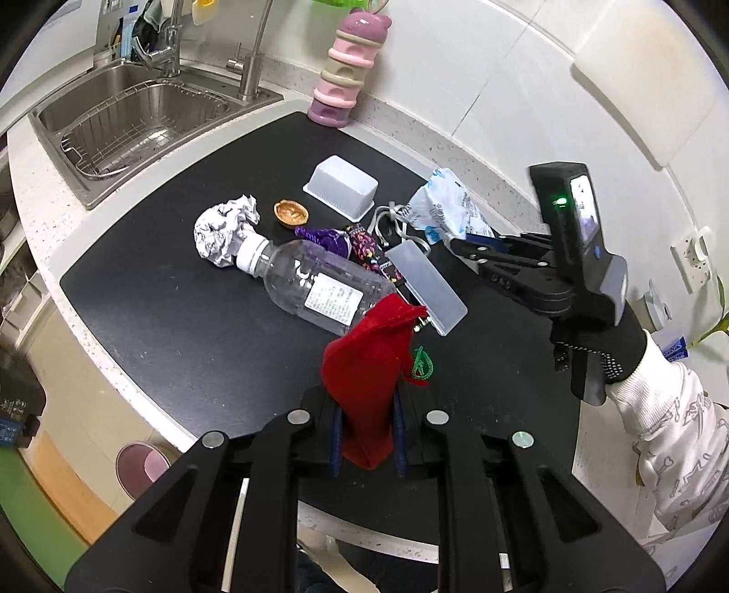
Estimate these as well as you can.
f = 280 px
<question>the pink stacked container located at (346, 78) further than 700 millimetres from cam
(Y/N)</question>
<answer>N</answer>
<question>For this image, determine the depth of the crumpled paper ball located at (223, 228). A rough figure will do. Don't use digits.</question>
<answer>two hundred eight millimetres</answer>
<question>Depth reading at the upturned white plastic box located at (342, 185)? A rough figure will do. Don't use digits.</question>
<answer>two hundred ninety-three millimetres</answer>
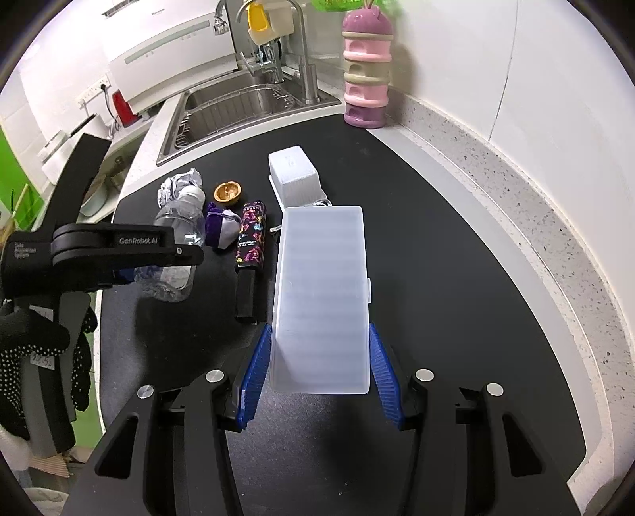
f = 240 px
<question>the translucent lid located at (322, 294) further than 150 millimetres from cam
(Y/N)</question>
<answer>N</answer>
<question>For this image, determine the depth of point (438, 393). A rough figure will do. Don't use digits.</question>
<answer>sixty-four millimetres</answer>
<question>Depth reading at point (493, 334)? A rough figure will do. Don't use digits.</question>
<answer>one hundred seventy-one millimetres</answer>
